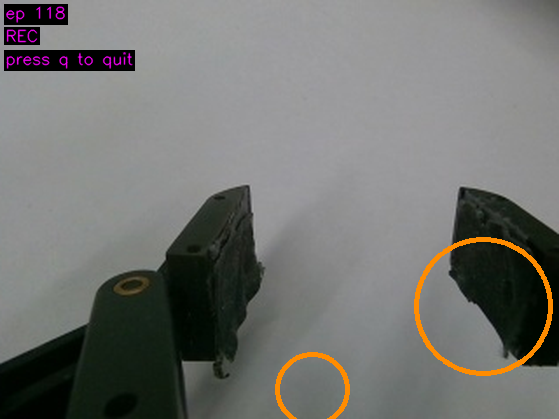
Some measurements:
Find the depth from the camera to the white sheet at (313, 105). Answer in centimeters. 16.7 centimeters
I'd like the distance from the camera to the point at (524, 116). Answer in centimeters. 18.4 centimeters
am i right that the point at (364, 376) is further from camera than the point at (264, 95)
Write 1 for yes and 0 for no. 0
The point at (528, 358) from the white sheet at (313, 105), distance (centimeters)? 12.7 centimeters
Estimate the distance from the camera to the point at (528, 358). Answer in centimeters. 7.2 centimeters
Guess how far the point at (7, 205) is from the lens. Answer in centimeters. 13.0 centimeters
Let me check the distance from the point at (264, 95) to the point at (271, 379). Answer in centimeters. 11.3 centimeters
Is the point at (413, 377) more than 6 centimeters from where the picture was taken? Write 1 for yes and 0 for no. 1
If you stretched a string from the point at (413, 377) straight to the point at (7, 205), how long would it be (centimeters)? 14.4 centimeters
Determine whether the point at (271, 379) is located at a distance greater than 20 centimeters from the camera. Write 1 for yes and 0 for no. 0
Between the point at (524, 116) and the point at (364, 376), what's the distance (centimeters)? 15.7 centimeters
